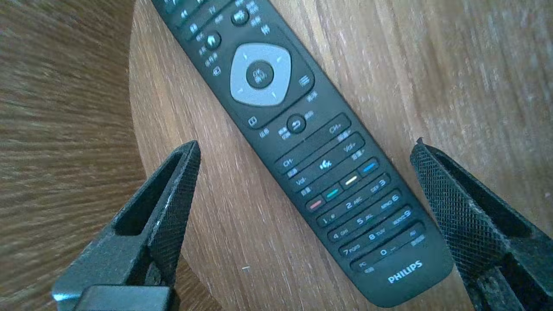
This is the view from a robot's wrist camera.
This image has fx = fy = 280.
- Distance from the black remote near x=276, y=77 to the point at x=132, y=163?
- ~0.102 meters
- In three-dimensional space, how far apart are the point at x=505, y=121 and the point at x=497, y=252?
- ~0.100 meters
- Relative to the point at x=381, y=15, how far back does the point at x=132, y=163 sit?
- ~0.024 meters
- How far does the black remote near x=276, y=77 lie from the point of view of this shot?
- ~0.136 meters
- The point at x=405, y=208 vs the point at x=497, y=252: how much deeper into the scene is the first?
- ~0.065 meters
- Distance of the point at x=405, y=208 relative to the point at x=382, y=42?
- ~0.085 meters
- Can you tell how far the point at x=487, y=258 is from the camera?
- ~0.070 meters
